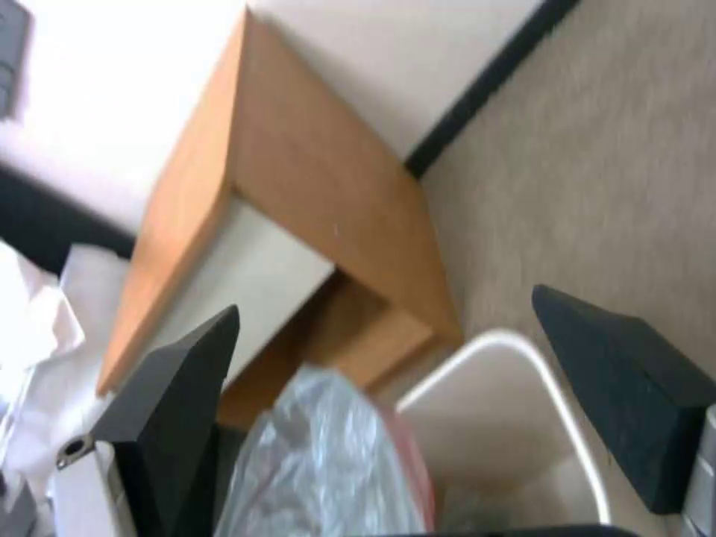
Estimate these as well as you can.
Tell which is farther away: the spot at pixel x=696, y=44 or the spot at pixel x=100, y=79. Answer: the spot at pixel x=100, y=79
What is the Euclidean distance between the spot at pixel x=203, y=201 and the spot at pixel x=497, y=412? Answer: 13.4 inches
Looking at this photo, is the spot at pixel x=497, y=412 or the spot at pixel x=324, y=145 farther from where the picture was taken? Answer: the spot at pixel x=324, y=145
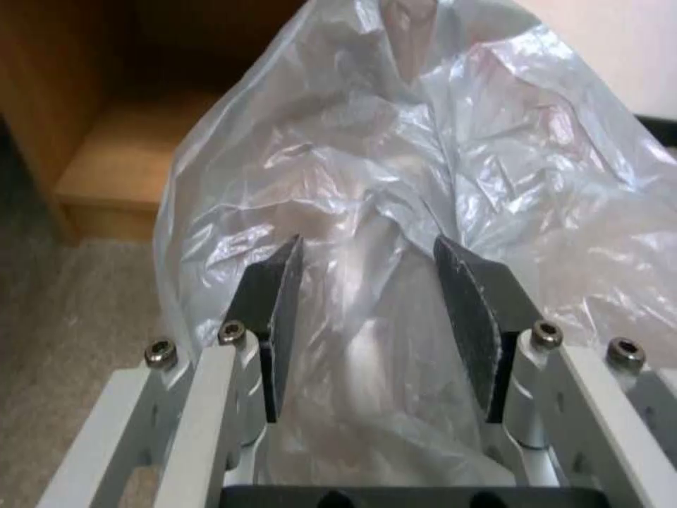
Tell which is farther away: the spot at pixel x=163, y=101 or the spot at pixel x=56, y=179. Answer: the spot at pixel x=163, y=101
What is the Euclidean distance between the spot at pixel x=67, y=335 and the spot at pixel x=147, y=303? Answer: 3.2 inches
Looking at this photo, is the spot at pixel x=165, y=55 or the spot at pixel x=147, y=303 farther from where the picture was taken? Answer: the spot at pixel x=165, y=55
